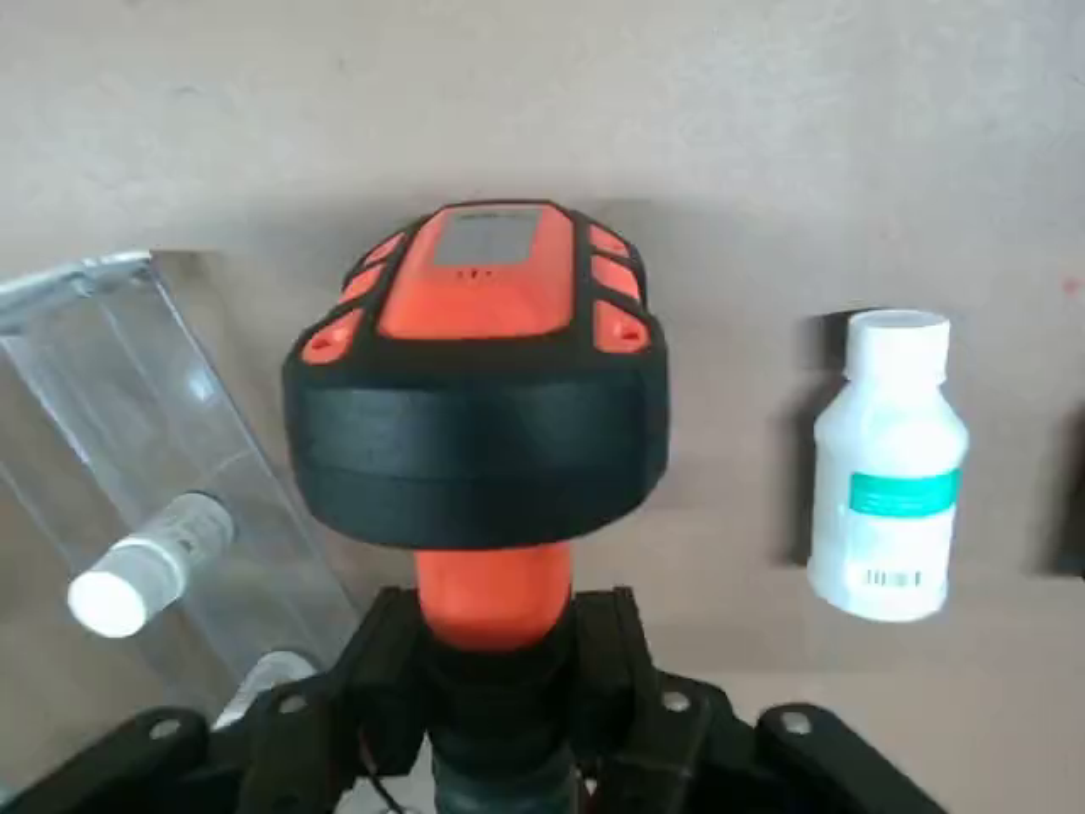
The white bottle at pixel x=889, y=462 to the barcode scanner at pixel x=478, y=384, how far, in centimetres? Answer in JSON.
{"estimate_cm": 17}

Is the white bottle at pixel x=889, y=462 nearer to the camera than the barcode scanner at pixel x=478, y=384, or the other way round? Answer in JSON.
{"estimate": "barcode scanner"}

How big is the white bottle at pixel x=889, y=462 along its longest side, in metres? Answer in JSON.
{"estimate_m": 0.10}

